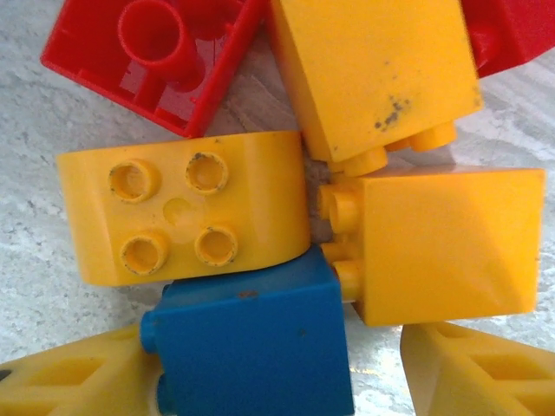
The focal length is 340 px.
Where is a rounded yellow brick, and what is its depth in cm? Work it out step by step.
Position in the image: (183, 217)
Endpoints: (69, 222), (305, 195)
Apparent span = sqrt((305 - 69)^2 + (222 - 195)^2) = 238 px
True span ≈ 5.6 cm
Depth = focal length * true span / apparent span = 340 * 5.6 / 238 = 8.0 cm
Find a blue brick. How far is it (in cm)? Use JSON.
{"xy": [252, 339], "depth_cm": 6.5}
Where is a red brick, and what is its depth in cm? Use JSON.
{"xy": [148, 61], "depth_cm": 7.1}
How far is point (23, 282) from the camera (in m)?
0.095
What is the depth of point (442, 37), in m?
0.063
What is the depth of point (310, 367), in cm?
6.7
